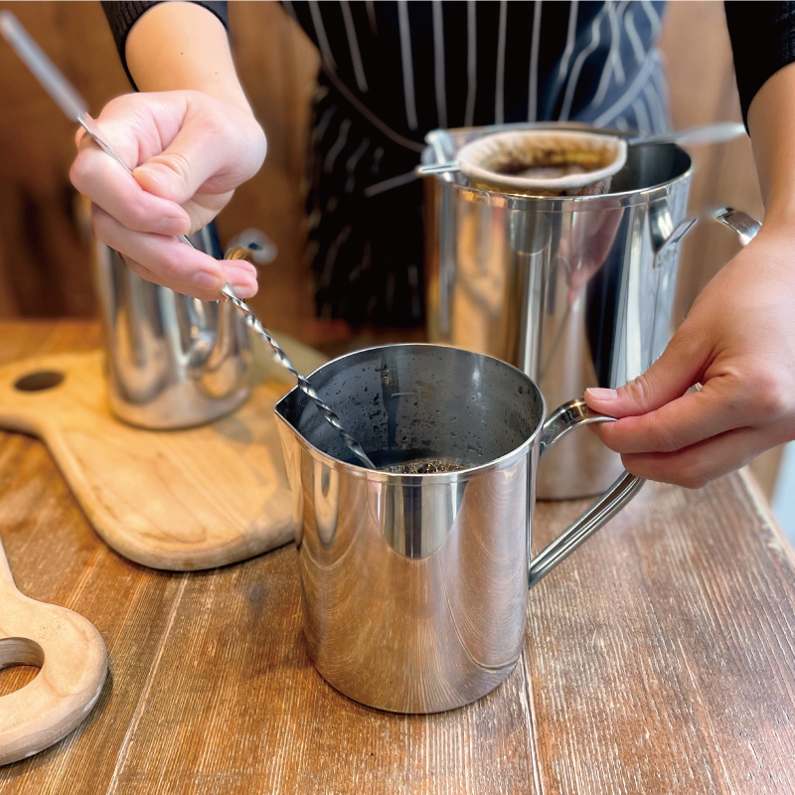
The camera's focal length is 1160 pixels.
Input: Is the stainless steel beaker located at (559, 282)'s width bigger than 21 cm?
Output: no
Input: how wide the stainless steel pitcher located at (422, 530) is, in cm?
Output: 12.7
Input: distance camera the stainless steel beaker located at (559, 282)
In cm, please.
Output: 57.2
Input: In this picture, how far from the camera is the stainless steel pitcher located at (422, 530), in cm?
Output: 45.9
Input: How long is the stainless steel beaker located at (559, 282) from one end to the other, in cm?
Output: 18.7
